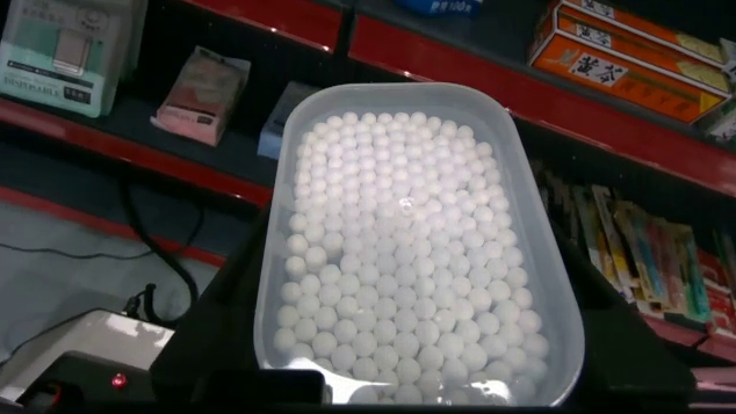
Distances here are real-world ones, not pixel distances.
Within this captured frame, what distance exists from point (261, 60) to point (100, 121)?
32.8 centimetres

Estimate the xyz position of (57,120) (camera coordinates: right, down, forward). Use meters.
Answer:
(-0.558, -0.157, 0.678)

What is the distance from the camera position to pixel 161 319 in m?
1.040

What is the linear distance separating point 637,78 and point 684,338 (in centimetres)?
75.8

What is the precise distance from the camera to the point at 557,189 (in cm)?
80.6

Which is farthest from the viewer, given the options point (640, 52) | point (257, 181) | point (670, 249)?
point (670, 249)

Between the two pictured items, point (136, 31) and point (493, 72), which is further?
point (136, 31)

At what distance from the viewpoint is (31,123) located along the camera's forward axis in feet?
2.254

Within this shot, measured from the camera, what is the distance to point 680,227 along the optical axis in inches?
36.14

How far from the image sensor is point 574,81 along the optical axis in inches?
14.76

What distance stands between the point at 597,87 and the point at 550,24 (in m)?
0.080

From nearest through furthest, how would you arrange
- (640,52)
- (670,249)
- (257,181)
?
(640,52) → (257,181) → (670,249)

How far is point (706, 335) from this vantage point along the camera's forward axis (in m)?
0.857

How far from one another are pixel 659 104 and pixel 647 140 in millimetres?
36

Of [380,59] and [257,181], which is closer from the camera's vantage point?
[380,59]

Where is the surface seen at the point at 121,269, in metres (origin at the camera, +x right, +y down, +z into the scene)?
(-0.703, 0.179, 1.074)

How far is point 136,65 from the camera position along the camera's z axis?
2.485ft

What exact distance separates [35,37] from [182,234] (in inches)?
20.66

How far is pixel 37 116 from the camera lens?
2.228 ft

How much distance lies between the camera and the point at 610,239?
2.600ft

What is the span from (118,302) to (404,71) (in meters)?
1.065

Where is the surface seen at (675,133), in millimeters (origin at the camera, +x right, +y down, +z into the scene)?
(308, -74, 384)

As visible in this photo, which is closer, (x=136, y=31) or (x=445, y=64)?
(x=445, y=64)
